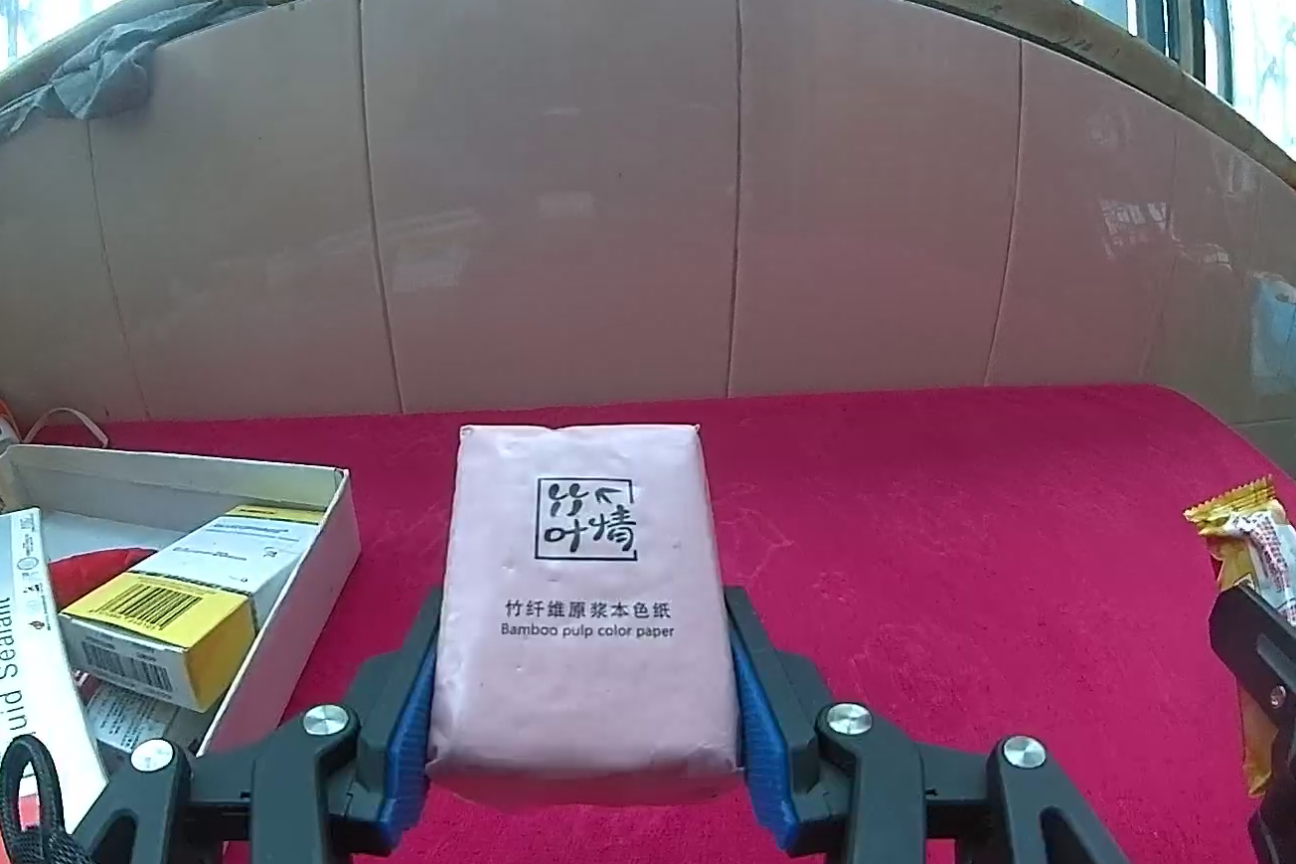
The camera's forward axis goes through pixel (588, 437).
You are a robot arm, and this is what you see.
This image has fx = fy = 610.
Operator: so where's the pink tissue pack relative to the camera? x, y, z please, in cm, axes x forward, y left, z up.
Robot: 8.4, 0.0, -2.8
